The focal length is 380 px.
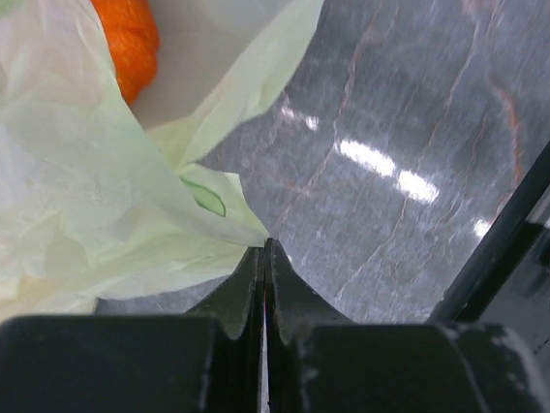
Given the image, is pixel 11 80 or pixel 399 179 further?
pixel 399 179

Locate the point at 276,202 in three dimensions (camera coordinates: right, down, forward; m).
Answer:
(0.001, -0.003, 0.263)

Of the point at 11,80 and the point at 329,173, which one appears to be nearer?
the point at 11,80

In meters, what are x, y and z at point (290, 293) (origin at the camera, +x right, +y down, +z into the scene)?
(0.004, 0.021, 0.094)

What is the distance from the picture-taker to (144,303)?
265 millimetres

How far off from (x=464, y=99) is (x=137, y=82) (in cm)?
21.7

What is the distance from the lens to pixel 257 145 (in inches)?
9.96

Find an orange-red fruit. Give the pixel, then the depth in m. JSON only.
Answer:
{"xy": [124, 26], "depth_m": 0.199}

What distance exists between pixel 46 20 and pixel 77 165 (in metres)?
0.076

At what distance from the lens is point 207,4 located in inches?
9.11

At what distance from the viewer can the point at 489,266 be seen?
0.297m

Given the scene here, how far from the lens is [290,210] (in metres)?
0.265

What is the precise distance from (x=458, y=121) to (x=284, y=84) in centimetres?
12.8

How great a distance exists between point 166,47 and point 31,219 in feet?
0.417

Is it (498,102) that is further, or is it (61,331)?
(498,102)

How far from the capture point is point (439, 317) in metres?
0.298

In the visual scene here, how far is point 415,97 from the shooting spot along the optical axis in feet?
0.850

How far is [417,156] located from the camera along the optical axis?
10.56 inches
